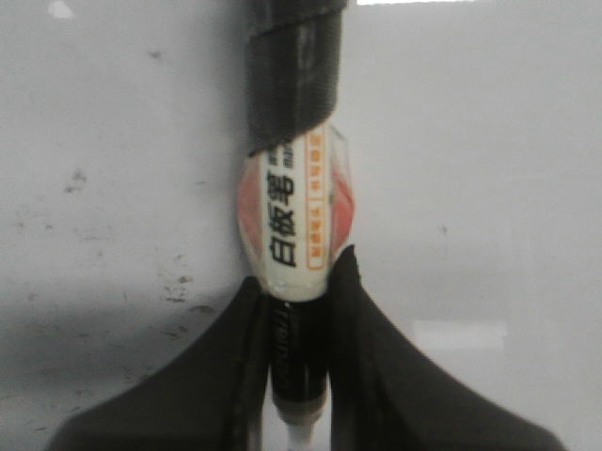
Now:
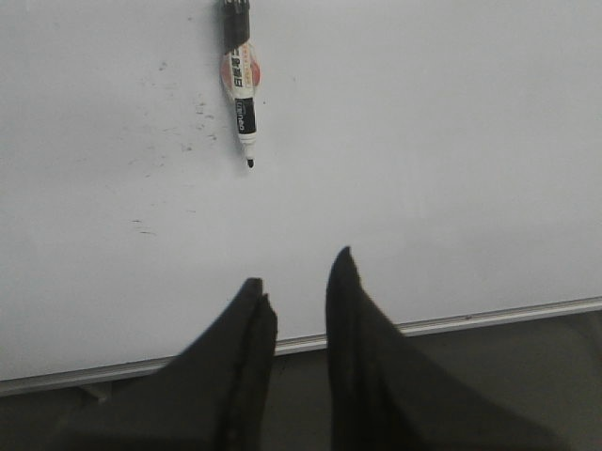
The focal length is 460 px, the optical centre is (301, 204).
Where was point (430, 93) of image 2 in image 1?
out of view
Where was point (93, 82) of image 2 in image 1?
out of view
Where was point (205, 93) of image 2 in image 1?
[193, 254]
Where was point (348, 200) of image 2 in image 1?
out of view
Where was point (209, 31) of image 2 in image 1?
[213, 95]
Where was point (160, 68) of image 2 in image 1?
[68, 187]
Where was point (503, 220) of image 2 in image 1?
out of view
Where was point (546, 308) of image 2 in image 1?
out of view
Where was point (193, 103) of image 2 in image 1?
[159, 277]
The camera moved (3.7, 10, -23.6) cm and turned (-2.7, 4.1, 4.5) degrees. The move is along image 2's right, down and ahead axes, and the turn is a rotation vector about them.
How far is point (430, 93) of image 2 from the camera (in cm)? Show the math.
Same point in image 1: out of view, so can't triangulate
Depth by eye ~ 39.3 cm
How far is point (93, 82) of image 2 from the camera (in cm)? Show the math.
Same point in image 1: out of view, so can't triangulate
Depth by eye ~ 35.3 cm
